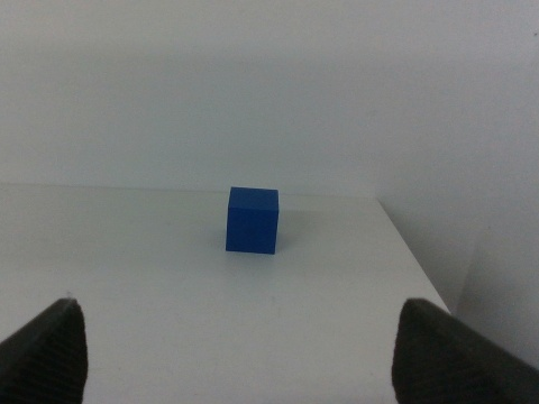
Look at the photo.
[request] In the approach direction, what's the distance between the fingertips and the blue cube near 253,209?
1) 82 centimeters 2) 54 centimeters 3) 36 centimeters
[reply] 3)
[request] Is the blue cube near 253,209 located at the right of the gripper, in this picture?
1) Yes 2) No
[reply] 1)
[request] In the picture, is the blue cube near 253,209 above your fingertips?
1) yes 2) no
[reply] 1)
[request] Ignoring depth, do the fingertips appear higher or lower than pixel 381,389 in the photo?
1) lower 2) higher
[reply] 2)
